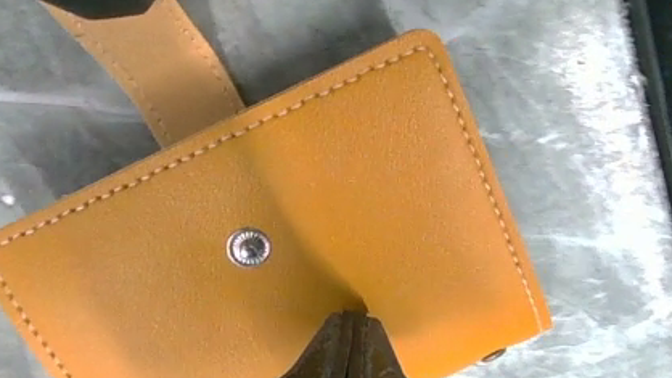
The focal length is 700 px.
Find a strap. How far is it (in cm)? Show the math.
Pixel: (150, 49)
Endpoints: (117, 81), (189, 21)
Span in pixels = sqrt((189 - 117)^2 + (81 - 21)^2) = 94 px
True span: about 2.0 cm
Distance from the camera = focal length * true span / span in pixels = 700 * 2.0 / 94 = 14.9 cm
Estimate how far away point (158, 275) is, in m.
0.14
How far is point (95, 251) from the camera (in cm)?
14.2
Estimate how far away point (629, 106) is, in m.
0.16
